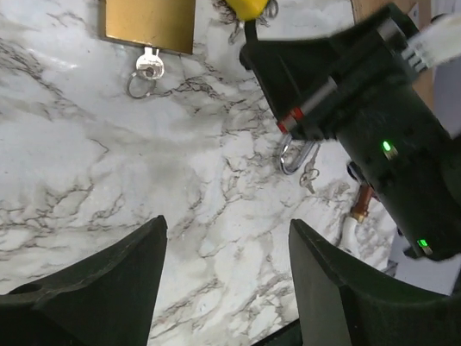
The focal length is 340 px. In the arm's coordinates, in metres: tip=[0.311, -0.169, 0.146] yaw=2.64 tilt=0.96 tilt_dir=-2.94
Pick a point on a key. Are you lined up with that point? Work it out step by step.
Key: at (150, 67)
Spot straight below the gripper: (94, 171)
Offset right in the image ≈ 0.044 m
Offset up in the image ≈ 0.069 m
Image right, in the arm's axes = (cos(yaw), sin(yaw)) = (cos(2.64), sin(2.64)) = (-0.877, 0.481)
Image up, in the arm's axes = (-sin(yaw), cos(yaw)) = (-0.481, -0.877)
Move = offset right · image right + offset up · image up = 0.044 · (-0.877, 0.481) + 0.069 · (-0.481, -0.877) = (-0.072, -0.039) m
New position = tip + move = (0.311, -0.169) + (-0.072, -0.039) = (0.239, -0.208) m
Length of the move = √((-0.072)² + (-0.039)²) = 0.082 m
Lined up (within 0.02 m)? 0.082 ≥ 0.02, so no
